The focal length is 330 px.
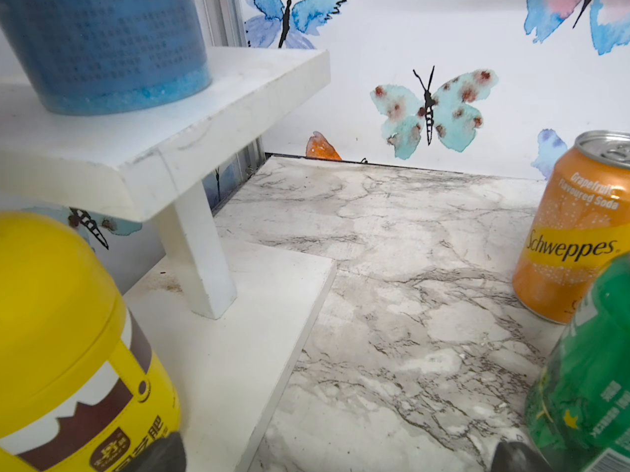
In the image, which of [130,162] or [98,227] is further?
[98,227]

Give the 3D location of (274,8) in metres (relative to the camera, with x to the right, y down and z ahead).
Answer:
(-0.047, -0.259, 0.439)

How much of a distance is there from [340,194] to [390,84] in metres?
0.15

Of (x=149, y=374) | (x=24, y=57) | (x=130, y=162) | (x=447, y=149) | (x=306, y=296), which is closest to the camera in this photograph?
(x=130, y=162)

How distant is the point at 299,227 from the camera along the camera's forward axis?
13.98 inches

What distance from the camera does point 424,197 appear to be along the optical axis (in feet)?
1.27

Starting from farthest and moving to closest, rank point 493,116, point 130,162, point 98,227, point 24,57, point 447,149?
point 447,149, point 493,116, point 98,227, point 24,57, point 130,162

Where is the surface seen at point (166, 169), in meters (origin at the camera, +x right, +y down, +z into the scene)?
(-0.044, -0.018, 0.105)

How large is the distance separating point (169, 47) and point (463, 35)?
1.233 ft

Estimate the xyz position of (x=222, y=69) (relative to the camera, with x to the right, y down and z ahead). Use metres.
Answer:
(-0.044, -0.075, 0.175)

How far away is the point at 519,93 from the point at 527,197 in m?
0.12

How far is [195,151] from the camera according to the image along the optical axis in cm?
11.5

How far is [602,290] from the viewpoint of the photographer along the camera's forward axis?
0.12 metres

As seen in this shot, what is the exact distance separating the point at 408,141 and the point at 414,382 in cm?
33.8

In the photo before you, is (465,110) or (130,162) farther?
(465,110)

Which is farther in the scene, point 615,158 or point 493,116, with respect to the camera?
point 493,116

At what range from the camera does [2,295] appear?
0.10m

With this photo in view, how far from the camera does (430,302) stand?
0.26 metres

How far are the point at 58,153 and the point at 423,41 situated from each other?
1.350 ft

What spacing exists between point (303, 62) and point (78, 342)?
0.491ft

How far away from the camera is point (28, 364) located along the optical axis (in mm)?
105

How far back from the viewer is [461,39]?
392 millimetres

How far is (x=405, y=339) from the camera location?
232 mm
